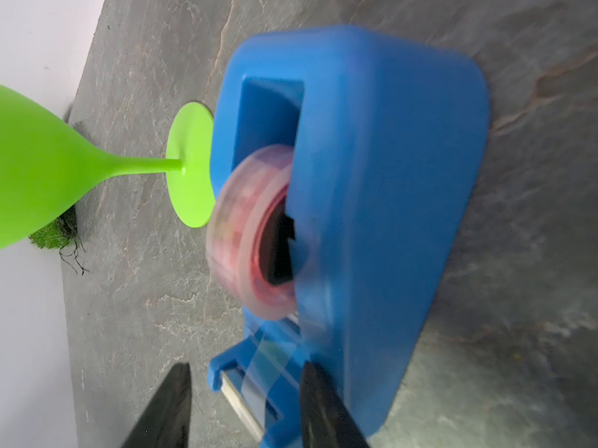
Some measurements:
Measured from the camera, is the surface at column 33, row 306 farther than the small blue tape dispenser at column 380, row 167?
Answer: Yes
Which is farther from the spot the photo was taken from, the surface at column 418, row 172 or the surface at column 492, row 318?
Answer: surface at column 492, row 318
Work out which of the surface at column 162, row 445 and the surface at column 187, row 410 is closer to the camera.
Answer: surface at column 162, row 445
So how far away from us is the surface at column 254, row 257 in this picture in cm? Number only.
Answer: 7.9
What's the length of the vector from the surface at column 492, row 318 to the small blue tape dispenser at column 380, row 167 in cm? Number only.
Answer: 5.5
